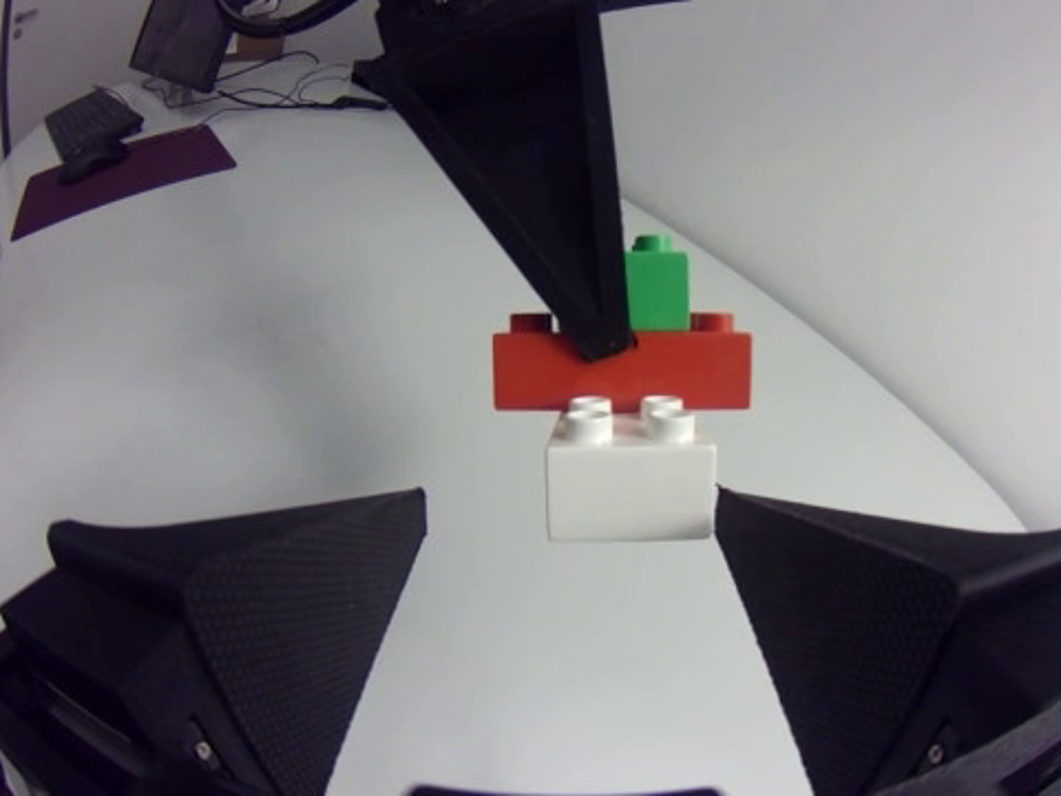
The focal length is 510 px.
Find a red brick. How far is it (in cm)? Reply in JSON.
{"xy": [620, 365], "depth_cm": 12.0}
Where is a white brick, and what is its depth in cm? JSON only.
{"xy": [635, 474], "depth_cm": 9.3}
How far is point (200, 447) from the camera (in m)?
0.25
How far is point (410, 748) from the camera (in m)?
0.18
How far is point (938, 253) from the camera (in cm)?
50.5
